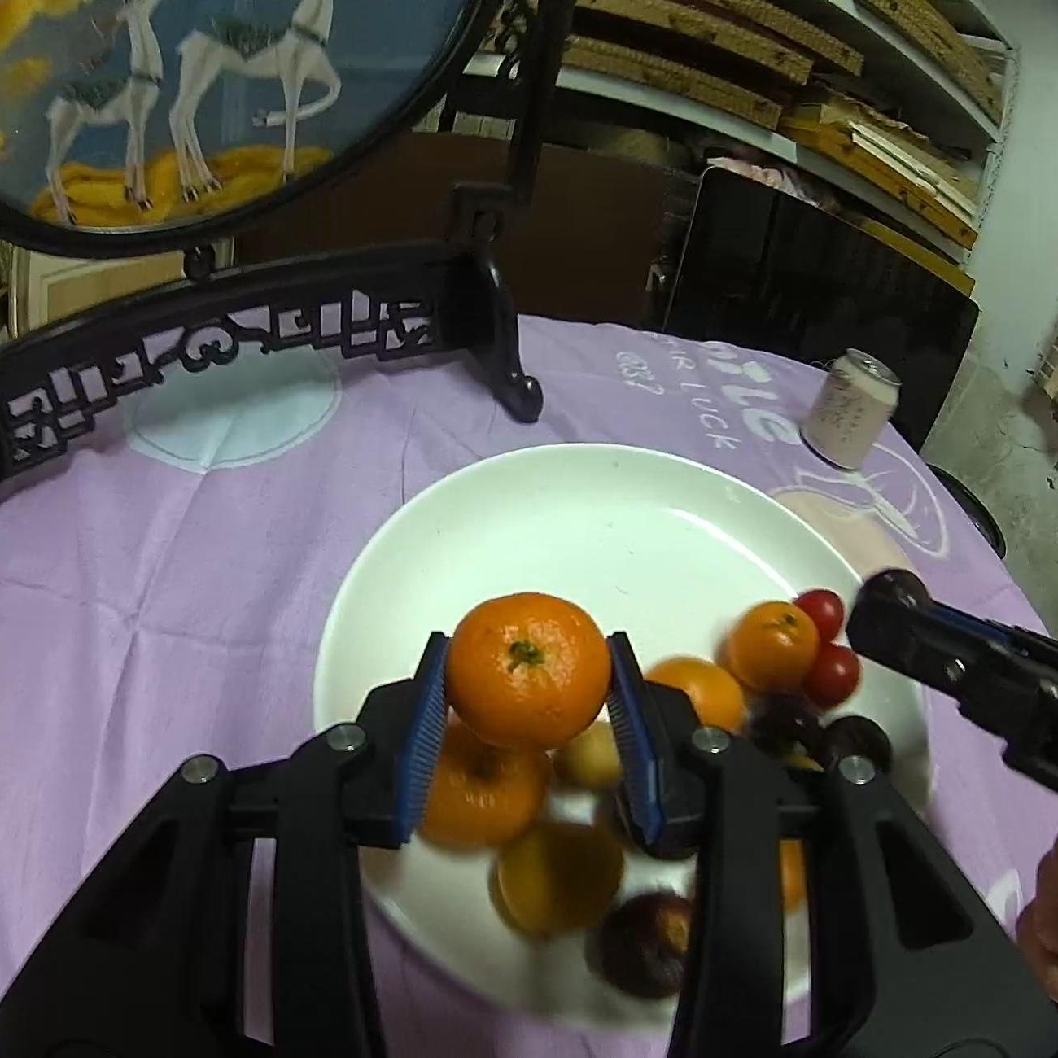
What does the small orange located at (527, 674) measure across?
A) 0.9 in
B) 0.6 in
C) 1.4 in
C

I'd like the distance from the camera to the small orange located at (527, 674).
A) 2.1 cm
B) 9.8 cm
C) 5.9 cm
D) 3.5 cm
B

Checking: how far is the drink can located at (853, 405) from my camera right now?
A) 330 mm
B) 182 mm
A

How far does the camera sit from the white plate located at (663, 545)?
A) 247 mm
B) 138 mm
A

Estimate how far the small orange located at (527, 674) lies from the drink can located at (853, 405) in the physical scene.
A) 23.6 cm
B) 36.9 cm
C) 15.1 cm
B

